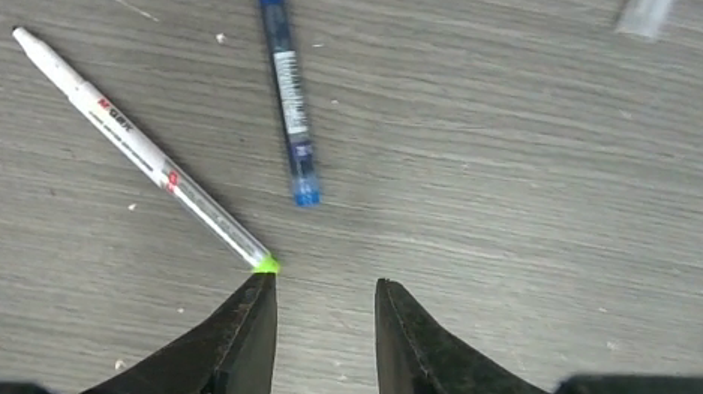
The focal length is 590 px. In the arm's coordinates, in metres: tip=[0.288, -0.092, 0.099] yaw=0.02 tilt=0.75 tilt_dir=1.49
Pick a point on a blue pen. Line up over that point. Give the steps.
Blue pen: at (276, 23)
Spot straight below the gripper: (304, 234)
Offset right in the picture ≈ -0.011 m
Offset up in the picture ≈ 0.079 m
Picture right, in the arm's axes = (cos(yaw), sin(yaw)) = (cos(0.02), sin(0.02)) = (1.000, 0.020)
Picture up, in the arm's axes = (-sin(yaw), cos(yaw)) = (-0.020, 1.000)
Move = offset right * picture right + offset up * picture up = -0.011 * (1.000, 0.020) + 0.079 * (-0.020, 1.000) = (-0.013, 0.079) m
Goal = tip + move = (0.288, -0.092) + (-0.013, 0.079) = (0.275, -0.013) m
Distance to move = sqrt((-0.013)^2 + 0.079^2) = 0.080 m
Lined up before moving (within 0.02 m)? 0.080 >= 0.02, so no
